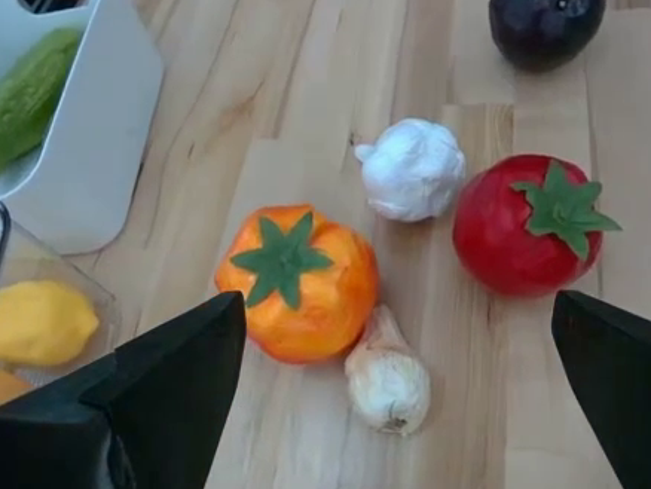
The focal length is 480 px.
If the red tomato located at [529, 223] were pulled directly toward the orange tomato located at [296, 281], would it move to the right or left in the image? left
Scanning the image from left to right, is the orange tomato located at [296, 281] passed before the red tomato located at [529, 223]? yes
